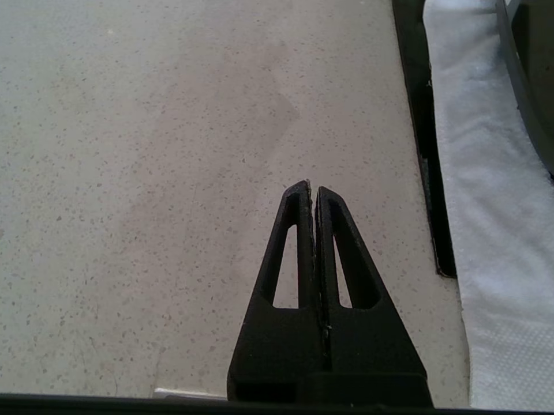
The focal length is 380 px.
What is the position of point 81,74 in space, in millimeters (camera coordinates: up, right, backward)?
(138, -204, -388)

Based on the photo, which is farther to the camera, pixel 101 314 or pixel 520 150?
pixel 520 150

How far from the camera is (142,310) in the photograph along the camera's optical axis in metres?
0.27

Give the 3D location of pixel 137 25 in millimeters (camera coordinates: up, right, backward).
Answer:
(213, -162, -436)

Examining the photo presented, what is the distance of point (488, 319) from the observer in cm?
29.0

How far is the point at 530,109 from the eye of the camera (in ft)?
1.08

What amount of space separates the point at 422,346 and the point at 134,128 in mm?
310

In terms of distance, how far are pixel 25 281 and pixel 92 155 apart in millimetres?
120

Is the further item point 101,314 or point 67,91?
point 67,91

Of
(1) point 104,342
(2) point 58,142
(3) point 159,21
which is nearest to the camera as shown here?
(1) point 104,342

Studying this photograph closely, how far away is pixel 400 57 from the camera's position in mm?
440

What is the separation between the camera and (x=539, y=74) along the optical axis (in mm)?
325

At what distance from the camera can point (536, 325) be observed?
28.8 cm

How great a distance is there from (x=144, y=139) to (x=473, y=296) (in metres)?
0.31

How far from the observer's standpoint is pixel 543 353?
279 millimetres

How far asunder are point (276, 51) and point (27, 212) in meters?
0.30

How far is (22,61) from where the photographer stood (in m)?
0.40

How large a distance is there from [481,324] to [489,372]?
3.4cm

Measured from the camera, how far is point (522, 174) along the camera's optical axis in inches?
13.80

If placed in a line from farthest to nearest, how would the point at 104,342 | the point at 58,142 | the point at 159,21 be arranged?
the point at 159,21 > the point at 58,142 > the point at 104,342

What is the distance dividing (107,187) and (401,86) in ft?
1.04

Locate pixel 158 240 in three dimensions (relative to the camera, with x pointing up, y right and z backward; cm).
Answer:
(-2.6, -9.4, -29.8)

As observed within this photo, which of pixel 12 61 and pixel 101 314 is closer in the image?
pixel 101 314
